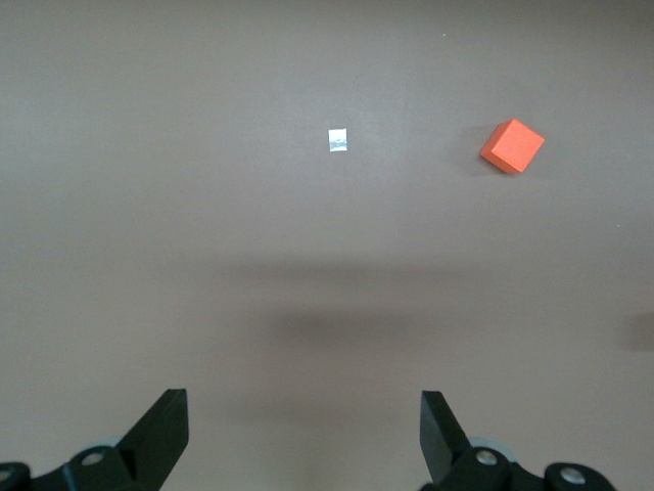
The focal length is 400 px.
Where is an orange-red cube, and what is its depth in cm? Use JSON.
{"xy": [514, 143], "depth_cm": 49.4}
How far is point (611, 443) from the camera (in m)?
0.61
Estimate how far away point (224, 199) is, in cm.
57.0
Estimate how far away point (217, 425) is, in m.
0.63
